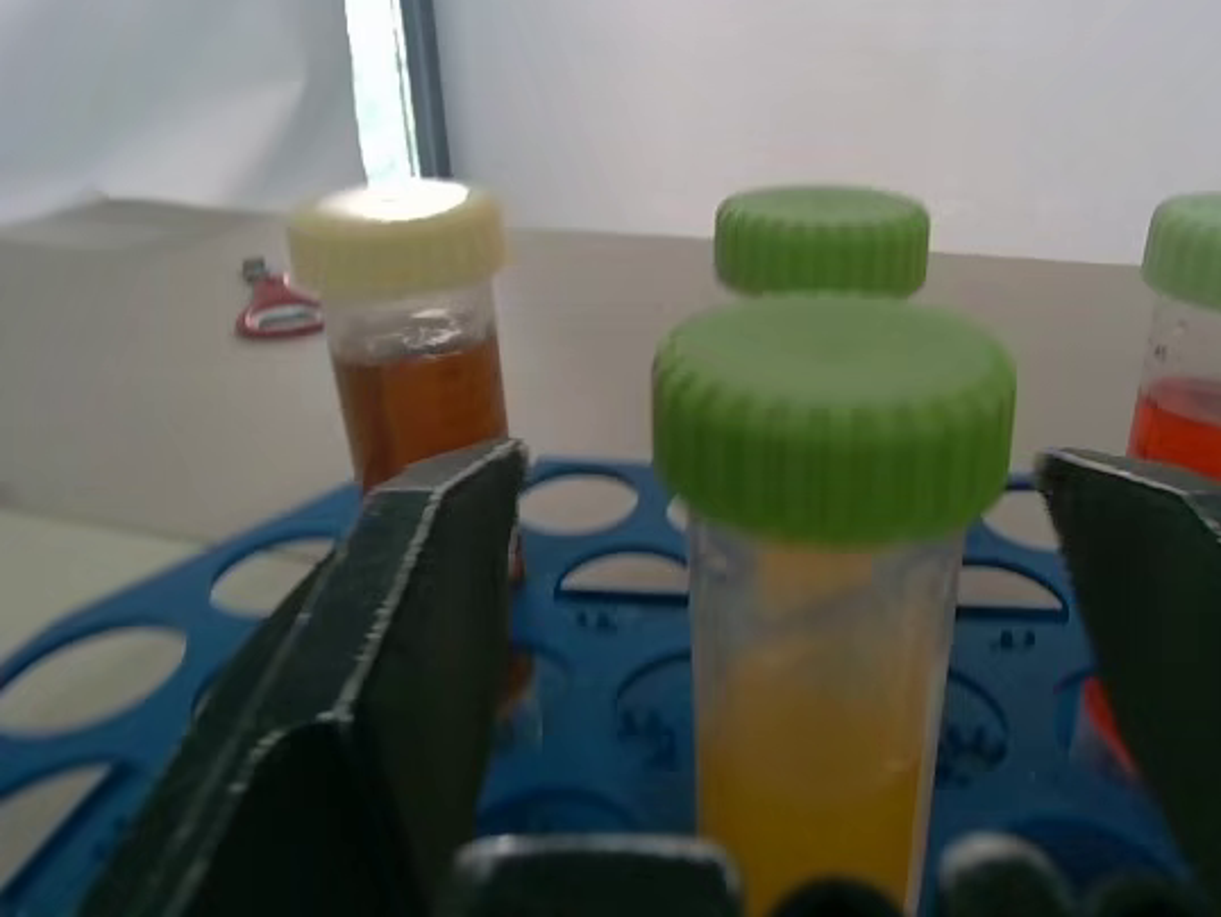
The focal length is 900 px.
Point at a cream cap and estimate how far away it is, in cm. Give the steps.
Position in the image: (405, 237)
Edges: (290, 257), (500, 222)
Size in the image = sqrt((500 - 290)**2 + (257 - 222)**2) = 213 px
True size ~ 3.4 cm
Distance from the camera = focal length * true size / size in the image = 900 * 3.4 / 213 = 14.4 cm
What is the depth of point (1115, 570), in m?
0.087
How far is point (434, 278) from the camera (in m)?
0.142
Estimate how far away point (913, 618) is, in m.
0.087
